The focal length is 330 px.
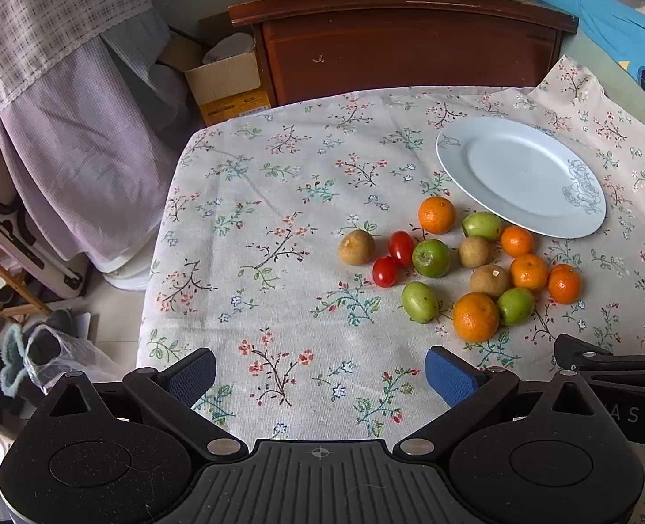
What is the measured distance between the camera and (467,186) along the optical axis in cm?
27.7

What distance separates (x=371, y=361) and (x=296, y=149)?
26.0 centimetres

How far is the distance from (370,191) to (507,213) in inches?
5.19

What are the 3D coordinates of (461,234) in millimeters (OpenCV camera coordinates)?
(122, -24, 270)

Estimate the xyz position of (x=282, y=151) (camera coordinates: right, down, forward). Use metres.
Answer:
(-0.046, -0.129, 0.370)

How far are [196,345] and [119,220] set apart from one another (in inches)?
16.87

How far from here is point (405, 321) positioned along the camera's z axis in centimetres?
23.3

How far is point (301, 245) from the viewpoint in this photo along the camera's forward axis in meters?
0.284

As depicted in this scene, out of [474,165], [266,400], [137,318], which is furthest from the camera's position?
[137,318]

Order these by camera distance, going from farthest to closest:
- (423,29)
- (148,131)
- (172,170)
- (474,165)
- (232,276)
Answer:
(172,170) > (148,131) > (423,29) > (474,165) > (232,276)

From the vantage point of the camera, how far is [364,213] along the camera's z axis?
0.974 ft

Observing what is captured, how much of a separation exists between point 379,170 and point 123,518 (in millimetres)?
338

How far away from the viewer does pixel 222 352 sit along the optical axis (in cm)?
22.8

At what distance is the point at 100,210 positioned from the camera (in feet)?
1.609

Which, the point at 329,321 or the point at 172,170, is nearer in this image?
the point at 329,321

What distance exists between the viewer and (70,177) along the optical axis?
1.413 ft

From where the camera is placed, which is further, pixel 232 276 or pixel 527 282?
pixel 232 276

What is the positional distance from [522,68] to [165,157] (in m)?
0.607

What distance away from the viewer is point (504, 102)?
15.62 inches

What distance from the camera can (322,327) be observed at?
0.237 meters

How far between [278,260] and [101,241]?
0.437 m

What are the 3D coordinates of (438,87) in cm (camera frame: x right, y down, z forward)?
(16.7, -25.3, 40.6)

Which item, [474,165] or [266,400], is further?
[474,165]
